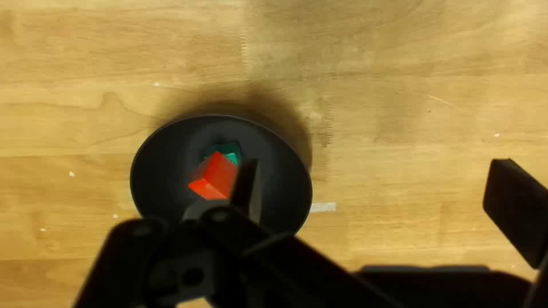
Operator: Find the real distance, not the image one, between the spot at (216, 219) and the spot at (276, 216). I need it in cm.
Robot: around 35.7 centimetres
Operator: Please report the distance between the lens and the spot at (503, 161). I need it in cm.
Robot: around 14.9 centimetres
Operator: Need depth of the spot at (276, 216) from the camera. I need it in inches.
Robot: around 18.4 inches
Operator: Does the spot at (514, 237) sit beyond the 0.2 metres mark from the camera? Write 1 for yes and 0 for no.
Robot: 0
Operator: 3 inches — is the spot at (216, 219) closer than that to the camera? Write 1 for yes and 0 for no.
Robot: 0
